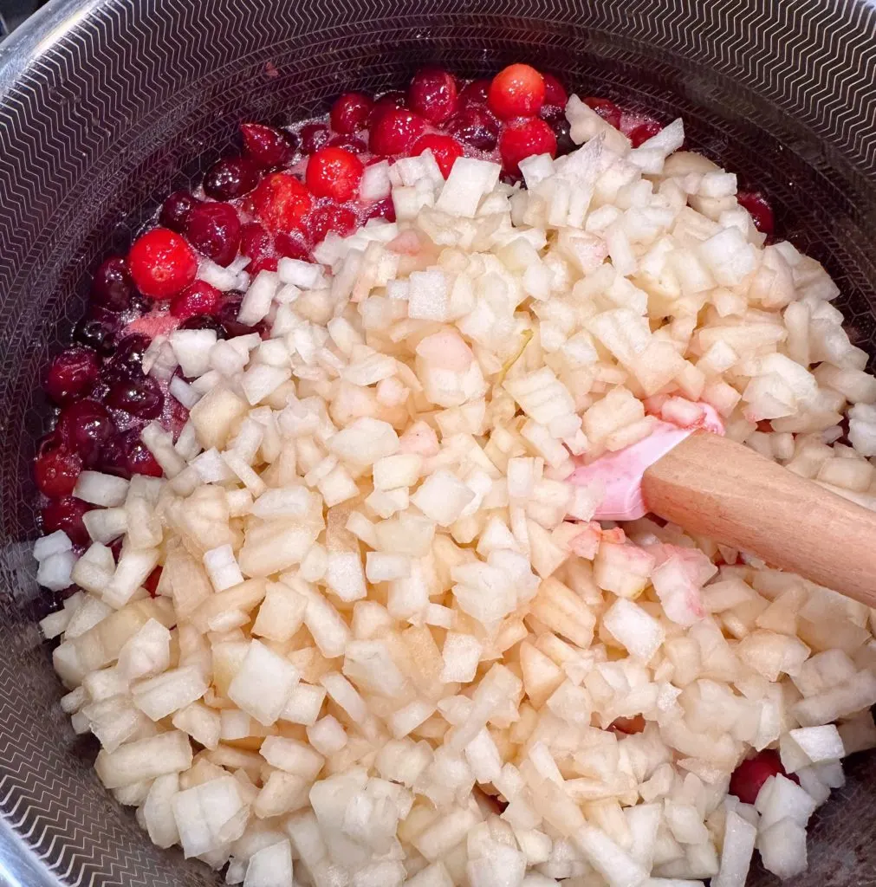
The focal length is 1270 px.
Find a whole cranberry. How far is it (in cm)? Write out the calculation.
Position in the image: (85, 430)
Endpoints: (81, 400), (89, 467)
Size in pixels = √((89 − 81)² + (467 − 400)²) = 67 px
Actual size ≈ 1.6 cm
Distance from the camera = focal length × actual size / size in pixels = 1270 × 1.6 / 67 = 30.3 cm
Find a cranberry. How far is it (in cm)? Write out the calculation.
Position in the image: (161, 263)
Endpoints: (147, 231), (175, 294)
Size in pixels = √((175 − 147)² + (294 − 231)²) = 69 px
Actual size ≈ 1.7 cm
Distance from the camera = focal length × actual size / size in pixels = 1270 × 1.7 / 69 = 31.3 cm
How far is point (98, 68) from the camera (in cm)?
29.7
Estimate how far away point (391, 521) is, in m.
0.277
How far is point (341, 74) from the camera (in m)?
0.332
